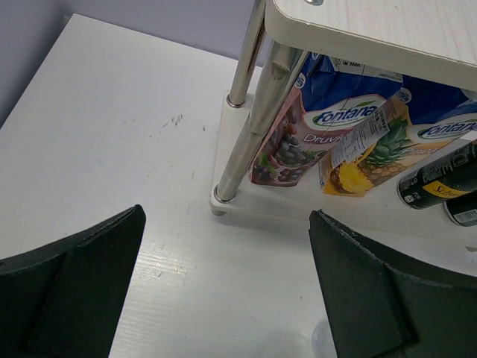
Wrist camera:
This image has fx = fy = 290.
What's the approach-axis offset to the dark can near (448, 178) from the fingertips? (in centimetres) 16.0
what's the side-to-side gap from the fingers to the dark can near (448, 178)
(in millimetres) 274 to the right
